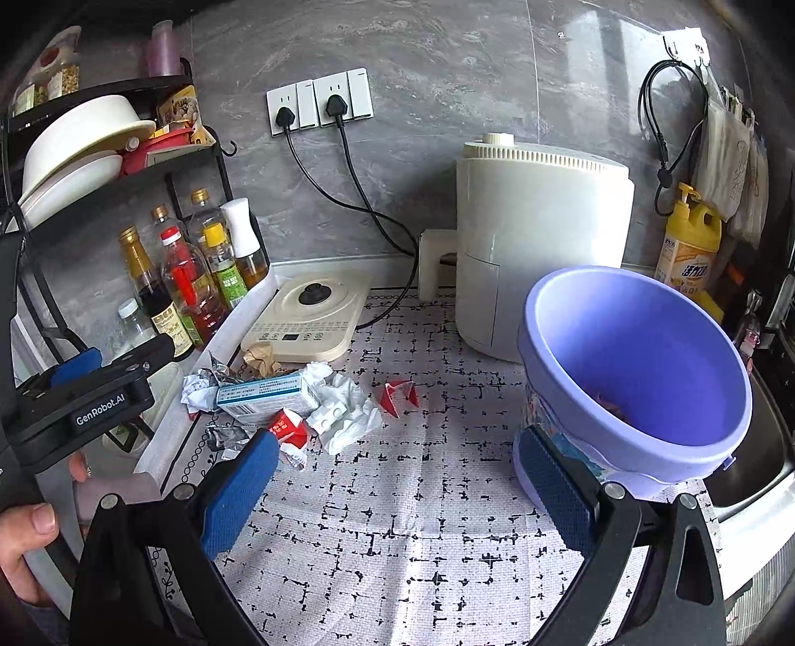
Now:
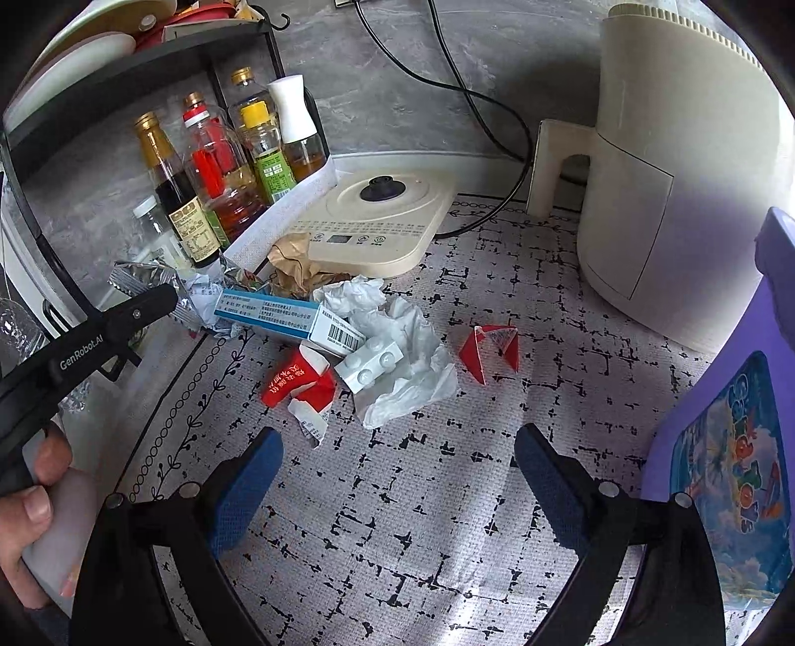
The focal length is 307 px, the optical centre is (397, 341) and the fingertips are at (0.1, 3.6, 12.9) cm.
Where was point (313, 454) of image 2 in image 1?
[300, 476]
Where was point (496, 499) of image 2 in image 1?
[417, 479]
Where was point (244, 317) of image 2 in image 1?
[246, 397]
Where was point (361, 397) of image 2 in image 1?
[324, 436]
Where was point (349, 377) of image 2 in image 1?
[315, 425]
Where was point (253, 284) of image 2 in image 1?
[237, 377]
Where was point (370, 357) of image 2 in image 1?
[326, 412]
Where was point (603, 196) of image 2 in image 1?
[462, 285]
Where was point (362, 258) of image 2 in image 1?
[309, 350]
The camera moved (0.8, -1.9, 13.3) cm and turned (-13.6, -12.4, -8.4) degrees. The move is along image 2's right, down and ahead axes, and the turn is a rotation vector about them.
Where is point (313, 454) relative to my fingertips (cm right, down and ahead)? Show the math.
Same point in image 1: (300, 476)
Lens distortion: too large to triangulate
Depth ≈ 18.7 cm
Right of the camera ≈ -5.5 cm
Down from the camera ≈ 7.5 cm
From the fingertips = (right, down, depth) − fingertips = (-5.5, 7.5, 18.7) − (0.1, 3.6, 12.9) = (-5.6, 3.9, 5.8) cm
Is that point where the fingertips would close? no
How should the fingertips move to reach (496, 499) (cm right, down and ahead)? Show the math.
Same point in image 1: (417, 479)
Lens distortion: large, but it mostly cancels out here
Without the rotation = (417, 479) rotated by (13.6, 12.4, 8.4) degrees = (467, 407)
Disparity in y = 407 − 499 = -92 px
Pixels from centre = 407 − 341 = 66 px
Depth = (focal length × move down − pixels from centre × move ahead) / disparity = (307 × (-1.9) − 66 × 13.3) / (-92) = (-583.3 − 877.8) / (-92) = -1461.1 / (-92) = 15.9 cm
Right of the camera ≈ 5.9 cm
Down from the camera ≈ 9.5 cm
From the fingertips = (right, down, depth) − fingertips = (5.9, 9.5, 15.9) − (0.1, 3.6, 12.9) = (5.8, 5.9, 3.0) cm
Is that point where the fingertips would close? no
